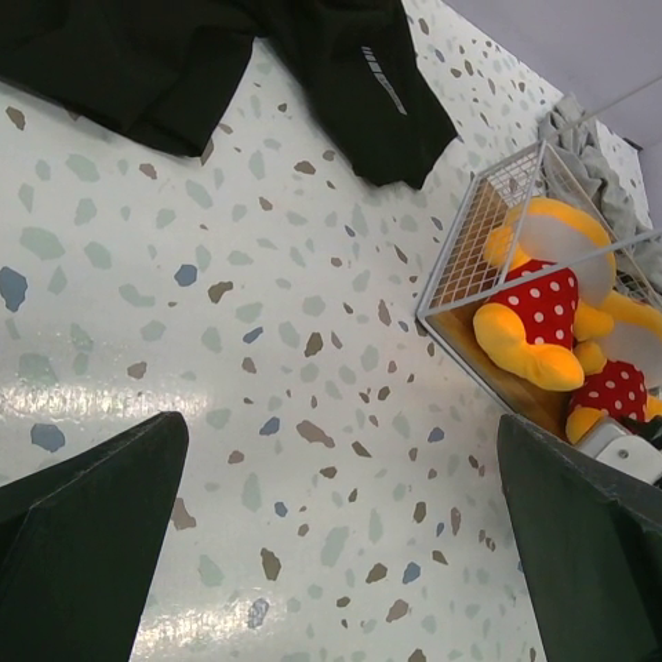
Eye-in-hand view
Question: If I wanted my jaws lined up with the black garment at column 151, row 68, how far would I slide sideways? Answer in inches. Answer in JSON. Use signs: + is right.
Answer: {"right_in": -4.6}

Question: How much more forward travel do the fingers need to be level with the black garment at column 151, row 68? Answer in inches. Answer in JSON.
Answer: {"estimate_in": 9.4}

